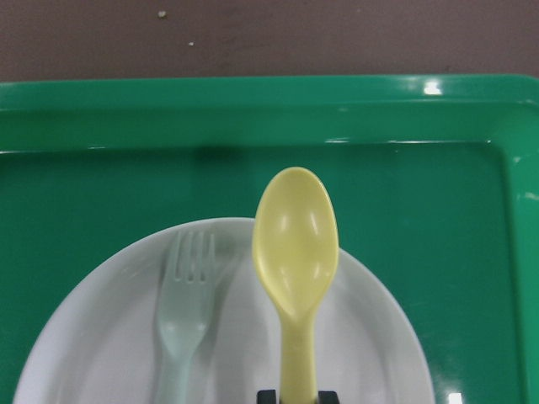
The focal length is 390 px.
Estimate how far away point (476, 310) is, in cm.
20.6
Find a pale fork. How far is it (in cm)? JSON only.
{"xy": [188, 286], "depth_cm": 18.6}
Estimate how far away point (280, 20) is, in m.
0.22
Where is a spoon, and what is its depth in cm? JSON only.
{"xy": [295, 233], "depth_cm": 16.2}
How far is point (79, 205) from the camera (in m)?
0.20
